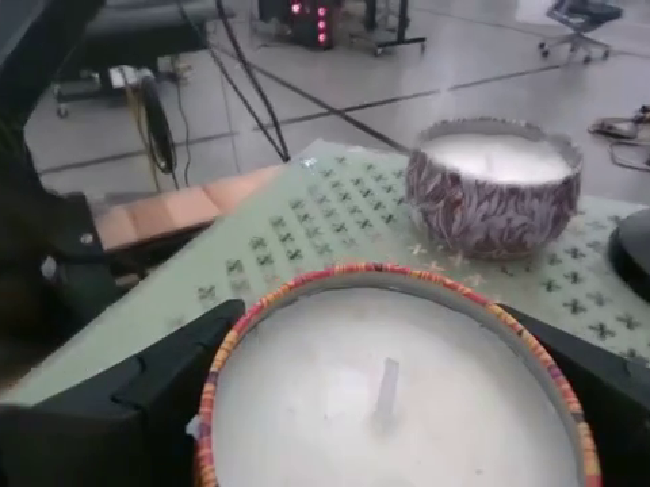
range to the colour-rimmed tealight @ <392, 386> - 7.6 centimeters.
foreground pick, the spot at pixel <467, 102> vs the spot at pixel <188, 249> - The spot at pixel <188, 249>.
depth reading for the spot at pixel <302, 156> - 22.9 centimeters.
